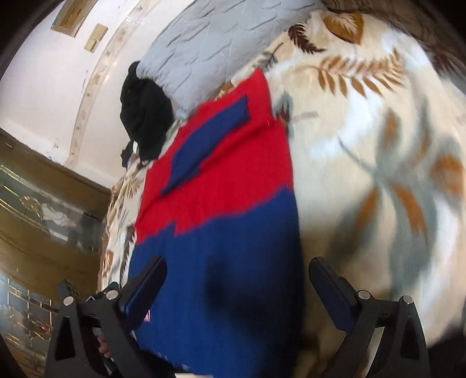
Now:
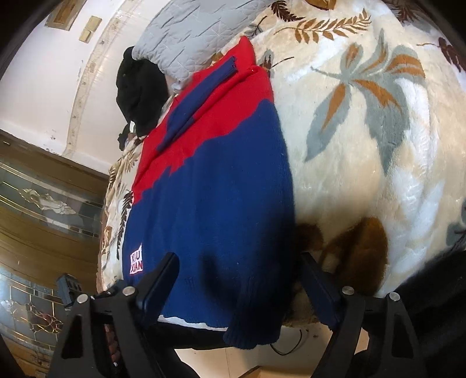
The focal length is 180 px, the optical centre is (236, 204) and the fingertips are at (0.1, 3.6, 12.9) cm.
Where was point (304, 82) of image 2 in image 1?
[331, 168]
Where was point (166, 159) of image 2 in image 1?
[170, 208]
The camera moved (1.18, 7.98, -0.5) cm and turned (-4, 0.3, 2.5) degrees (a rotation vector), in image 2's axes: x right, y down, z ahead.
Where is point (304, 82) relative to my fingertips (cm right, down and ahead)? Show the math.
Match in image 1: (331, 168)
Lens distortion: too large to triangulate
Estimated depth ≈ 14.3 cm
Right of the camera ≈ 7.0 cm
Down from the camera ≈ -12.6 cm
Offset = (right, down, depth) - fingertips = (7.0, -12.6, 14.3) - (0.1, 3.6, 12.9) = (6.9, -16.2, 1.4) cm
Between the fingers? no
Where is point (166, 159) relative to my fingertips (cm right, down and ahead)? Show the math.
Match in image 1: (170, 208)
Lens distortion: too large to triangulate
Estimated depth ≈ 32.3 cm
Right of the camera ≈ -13.7 cm
Down from the camera ≈ -8.9 cm
Offset = (right, down, depth) - fingertips = (-13.7, -8.9, 32.3) - (0.1, 3.6, 12.9) = (-13.8, -12.5, 19.4) cm
Between the fingers? no
